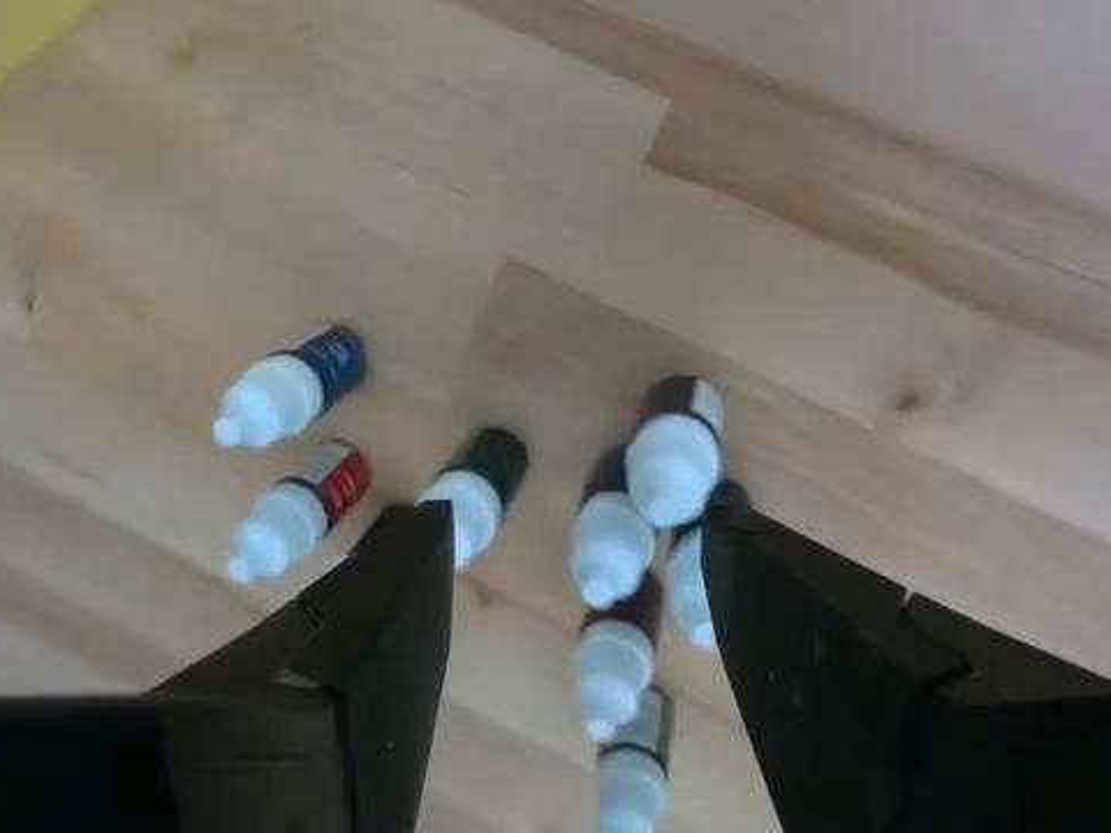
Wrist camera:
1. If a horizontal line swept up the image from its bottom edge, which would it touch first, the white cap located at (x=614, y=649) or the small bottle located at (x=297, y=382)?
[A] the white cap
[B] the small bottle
A
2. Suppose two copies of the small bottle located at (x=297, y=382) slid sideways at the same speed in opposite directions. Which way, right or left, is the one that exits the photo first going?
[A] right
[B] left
B
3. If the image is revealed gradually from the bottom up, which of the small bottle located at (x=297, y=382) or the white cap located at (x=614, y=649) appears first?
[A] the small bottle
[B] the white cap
B
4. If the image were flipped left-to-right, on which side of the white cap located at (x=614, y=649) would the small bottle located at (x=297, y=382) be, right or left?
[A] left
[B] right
B
